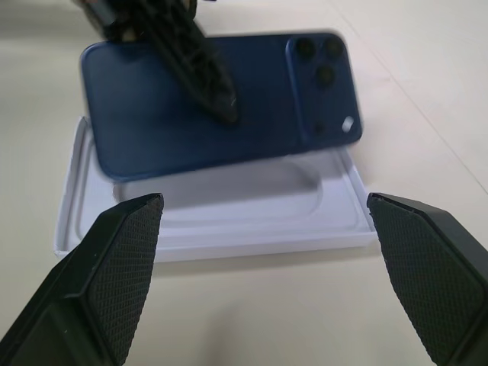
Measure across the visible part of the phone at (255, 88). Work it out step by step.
True size ~ 15.1 cm
Opposite edges: (89, 116), (350, 73)
Size in pixels = sqrt((350 - 89)**2 + (116 - 73)**2) = 265 px
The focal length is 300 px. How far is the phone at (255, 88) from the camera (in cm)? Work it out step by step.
Distance = focal length * true size / size in pixels = 300 * 15.1 / 265 = 17.1 cm
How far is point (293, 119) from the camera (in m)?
0.173
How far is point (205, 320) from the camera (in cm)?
13.4
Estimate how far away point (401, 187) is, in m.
0.198
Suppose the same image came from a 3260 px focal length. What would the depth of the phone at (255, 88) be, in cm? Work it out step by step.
Distance = focal length * true size / size in pixels = 3260 * 15.1 / 265 = 185.8 cm
